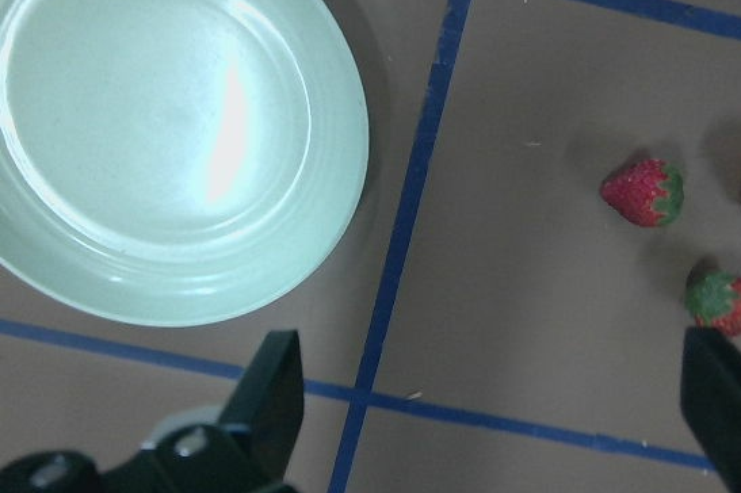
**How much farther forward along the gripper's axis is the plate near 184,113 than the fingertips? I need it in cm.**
Around 13.9 centimetres.

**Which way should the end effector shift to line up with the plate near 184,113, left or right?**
Left.

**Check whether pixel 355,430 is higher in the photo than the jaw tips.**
No.

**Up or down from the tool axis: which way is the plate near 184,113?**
Up.

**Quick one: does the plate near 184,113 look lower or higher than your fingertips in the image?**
Higher.

